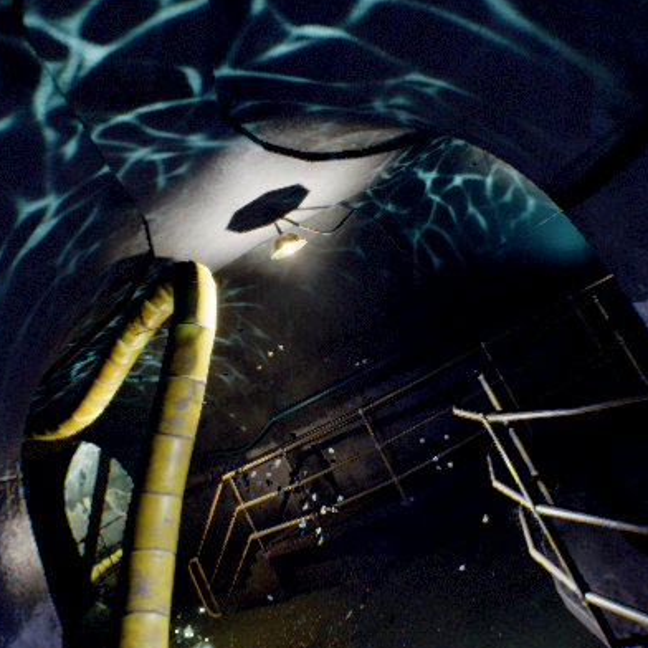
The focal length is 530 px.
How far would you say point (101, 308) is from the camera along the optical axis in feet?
21.2

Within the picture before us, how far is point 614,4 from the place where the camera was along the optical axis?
91.8 inches

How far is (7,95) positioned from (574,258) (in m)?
7.98

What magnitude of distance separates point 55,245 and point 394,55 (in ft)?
9.31

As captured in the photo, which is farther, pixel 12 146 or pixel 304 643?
pixel 304 643

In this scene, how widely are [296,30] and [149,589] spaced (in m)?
4.08

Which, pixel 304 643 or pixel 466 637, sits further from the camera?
pixel 304 643

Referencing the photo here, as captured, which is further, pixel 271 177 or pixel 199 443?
pixel 199 443

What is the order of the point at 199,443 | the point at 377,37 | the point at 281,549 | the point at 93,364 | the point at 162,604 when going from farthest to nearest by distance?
the point at 199,443
the point at 93,364
the point at 281,549
the point at 162,604
the point at 377,37

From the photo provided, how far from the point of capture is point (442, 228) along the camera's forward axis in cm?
820

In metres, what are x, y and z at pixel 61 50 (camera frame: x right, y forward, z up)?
(-1.26, 2.49, 1.33)

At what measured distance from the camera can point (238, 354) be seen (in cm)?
917

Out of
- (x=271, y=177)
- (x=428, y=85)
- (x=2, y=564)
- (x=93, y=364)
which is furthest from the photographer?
(x=93, y=364)

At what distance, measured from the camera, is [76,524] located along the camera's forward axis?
64.9 ft

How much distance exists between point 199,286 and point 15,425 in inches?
75.6

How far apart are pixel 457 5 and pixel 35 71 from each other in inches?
87.4

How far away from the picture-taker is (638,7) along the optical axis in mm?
2301

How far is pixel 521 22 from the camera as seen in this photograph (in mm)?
2581

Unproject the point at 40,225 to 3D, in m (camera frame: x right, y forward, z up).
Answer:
(-1.98, 3.74, 0.71)

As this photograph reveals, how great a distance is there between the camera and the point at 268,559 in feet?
27.1

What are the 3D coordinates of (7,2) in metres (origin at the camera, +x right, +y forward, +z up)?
(-1.38, 2.25, 1.41)

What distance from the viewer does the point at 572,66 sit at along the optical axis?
2633 millimetres

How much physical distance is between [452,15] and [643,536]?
10.9 ft
